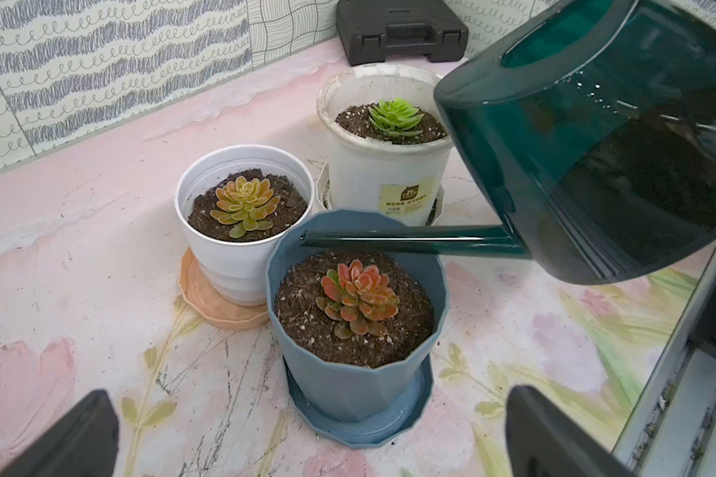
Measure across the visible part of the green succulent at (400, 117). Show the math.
Real size ≈ 6.0 cm
Edge pixels: (369, 117), (421, 117)
Apparent size = 421 − 369 = 52 px
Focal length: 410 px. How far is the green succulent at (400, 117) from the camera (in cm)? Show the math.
Distance = focal length × real size ÷ apparent size = 410 × 6.0 ÷ 52 = 47.3 cm
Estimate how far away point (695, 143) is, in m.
0.214
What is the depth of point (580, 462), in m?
0.071
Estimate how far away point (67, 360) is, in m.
0.395
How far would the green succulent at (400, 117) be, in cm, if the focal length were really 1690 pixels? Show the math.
Distance = focal length × real size ÷ apparent size = 1690 × 6.0 ÷ 52 = 195.0 cm
